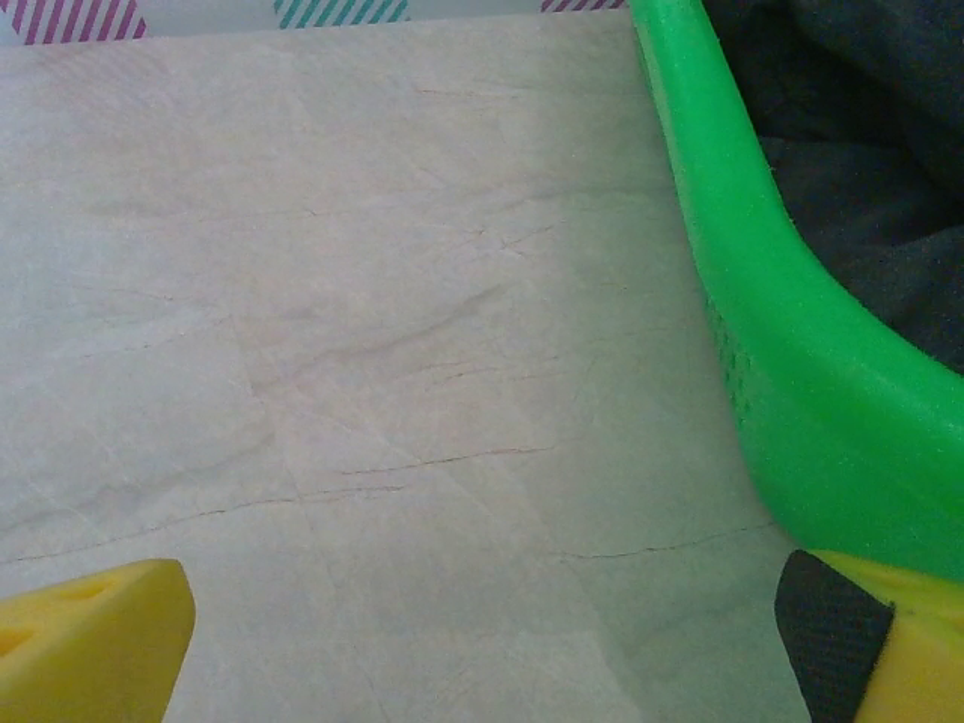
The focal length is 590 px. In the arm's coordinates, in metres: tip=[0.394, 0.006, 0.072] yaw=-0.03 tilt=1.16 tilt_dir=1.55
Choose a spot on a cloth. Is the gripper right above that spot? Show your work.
Cloth: at (851, 86)
Spot straight below the gripper: (495, 679)
Gap right in the image ≈ 0.140 m
Gap up in the image ≈ 0.186 m
Image right, in the arm's axes = (cos(yaw), sin(yaw)) = (cos(-0.03), sin(-0.03)) = (1.000, -0.030)
Image up, in the arm's axes = (-sin(yaw), cos(yaw)) = (0.030, 1.000)
Move = gap right * image right + gap up * image up = 0.140 * (1.000, -0.030) + 0.186 * (0.030, 1.000) = (0.146, 0.182) m
Target = tip + move = (0.394, 0.006) + (0.146, 0.182) = (0.540, 0.188) m
Length of the move = sqrt(0.146^2 + 0.182^2) = 0.233 m
Lined up (within 0.02 m)? 0.233 >= 0.02, so no
